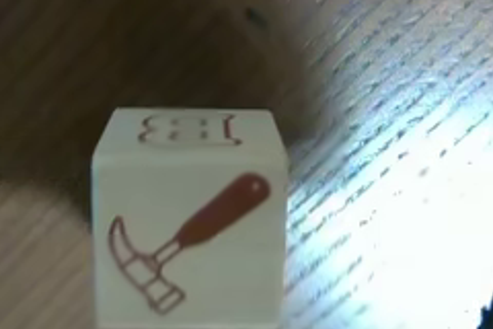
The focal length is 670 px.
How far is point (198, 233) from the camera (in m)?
0.103
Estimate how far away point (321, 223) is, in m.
0.137
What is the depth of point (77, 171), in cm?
13.3
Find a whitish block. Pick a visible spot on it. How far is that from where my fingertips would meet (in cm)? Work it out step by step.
Where the fingertips would meet: pixel (215, 316), depth ≈ 9.5 cm
Whitish block: pixel (187, 161), depth ≈ 10.1 cm
Ahead = object depth - fingertip depth = 10.1 - 9.5 = 0.6 cm
Right of the fingertips ≈ -0.4 cm
Down from the fingertips ≈ -2.1 cm
Straight-line distance = √(ahead² + right² + down²) = √(0.6² + (-0.4)² + (-2.1)²) = 2.2 cm
